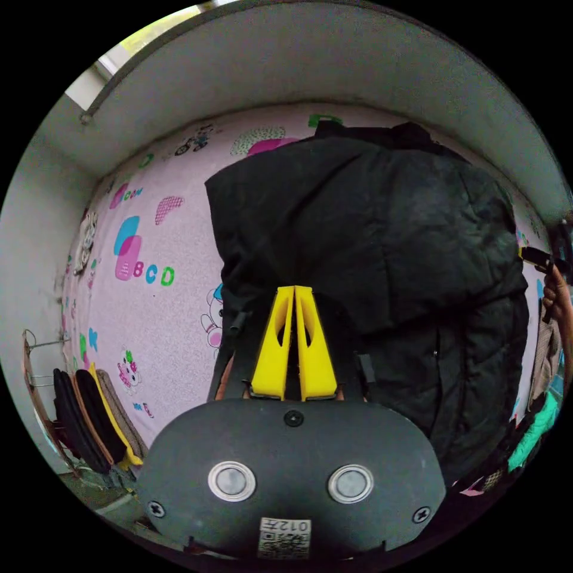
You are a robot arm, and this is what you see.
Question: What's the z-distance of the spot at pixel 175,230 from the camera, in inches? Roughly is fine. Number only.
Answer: 9

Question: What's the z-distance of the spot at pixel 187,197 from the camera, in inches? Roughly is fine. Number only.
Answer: 10

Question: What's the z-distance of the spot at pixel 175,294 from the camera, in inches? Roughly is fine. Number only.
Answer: 9

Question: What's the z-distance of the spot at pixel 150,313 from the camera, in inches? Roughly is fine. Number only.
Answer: 9

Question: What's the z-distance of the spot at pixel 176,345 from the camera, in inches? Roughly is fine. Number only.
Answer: 8

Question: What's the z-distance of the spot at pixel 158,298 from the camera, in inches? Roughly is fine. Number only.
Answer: 9

